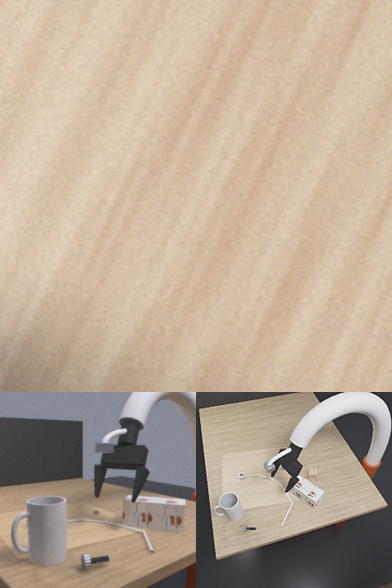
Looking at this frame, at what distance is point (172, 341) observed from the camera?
7.63 inches

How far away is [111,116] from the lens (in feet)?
0.631

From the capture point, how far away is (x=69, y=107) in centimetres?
19.2

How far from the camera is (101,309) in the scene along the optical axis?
0.192 metres

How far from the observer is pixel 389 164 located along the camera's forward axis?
198 mm

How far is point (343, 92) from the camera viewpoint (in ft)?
0.647
